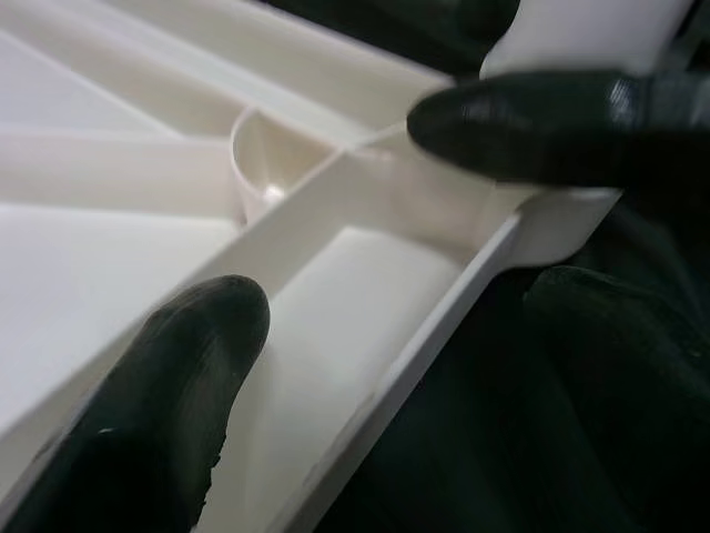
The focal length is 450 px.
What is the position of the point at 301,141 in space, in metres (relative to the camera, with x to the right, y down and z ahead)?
(-0.022, -0.045, 0.164)

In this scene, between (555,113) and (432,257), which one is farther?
(432,257)

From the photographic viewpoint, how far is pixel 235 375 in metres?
0.08

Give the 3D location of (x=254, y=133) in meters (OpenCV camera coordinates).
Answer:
(-0.039, -0.048, 0.164)

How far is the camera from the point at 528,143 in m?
0.11

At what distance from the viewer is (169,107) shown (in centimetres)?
19.7

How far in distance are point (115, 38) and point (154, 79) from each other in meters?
0.03

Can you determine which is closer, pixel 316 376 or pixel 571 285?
pixel 571 285

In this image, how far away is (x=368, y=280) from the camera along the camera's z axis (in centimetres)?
15.6

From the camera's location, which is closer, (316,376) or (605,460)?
(605,460)

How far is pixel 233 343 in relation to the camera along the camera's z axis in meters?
0.08

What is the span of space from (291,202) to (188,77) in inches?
3.72

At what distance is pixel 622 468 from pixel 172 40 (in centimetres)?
23.2

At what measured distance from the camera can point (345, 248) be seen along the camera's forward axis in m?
0.16

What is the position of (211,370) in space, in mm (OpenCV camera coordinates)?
(-24, 17, 71)

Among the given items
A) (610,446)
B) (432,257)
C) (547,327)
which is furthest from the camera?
(432,257)

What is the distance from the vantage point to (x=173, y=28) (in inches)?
8.25

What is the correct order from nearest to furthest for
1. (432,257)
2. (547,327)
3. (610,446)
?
1. (610,446)
2. (547,327)
3. (432,257)

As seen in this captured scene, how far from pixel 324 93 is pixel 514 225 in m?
0.11

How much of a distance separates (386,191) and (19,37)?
0.682 ft

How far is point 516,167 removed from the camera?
115mm

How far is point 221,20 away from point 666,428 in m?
0.22

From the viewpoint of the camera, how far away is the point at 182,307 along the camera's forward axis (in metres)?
0.07
